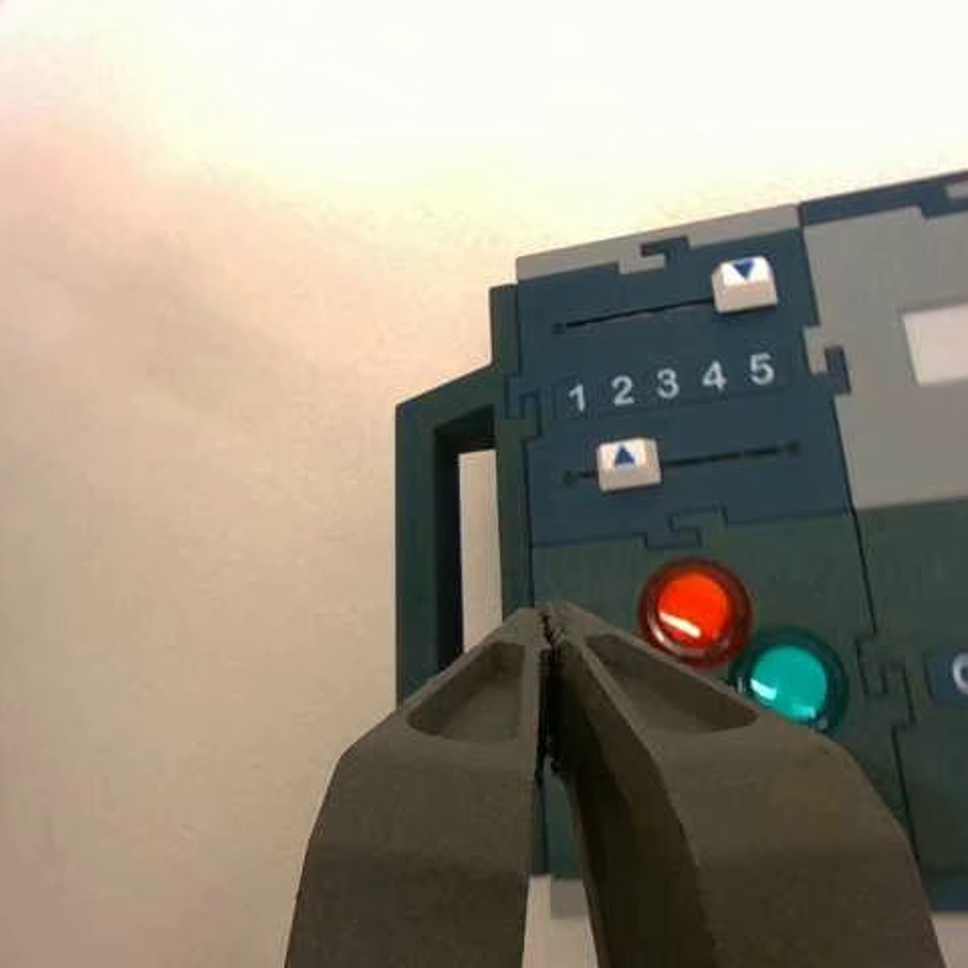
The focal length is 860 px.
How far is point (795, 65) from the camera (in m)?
0.41
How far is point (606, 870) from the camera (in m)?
0.11
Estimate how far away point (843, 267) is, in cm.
27.6
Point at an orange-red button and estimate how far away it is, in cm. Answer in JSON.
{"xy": [694, 606], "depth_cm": 25.0}
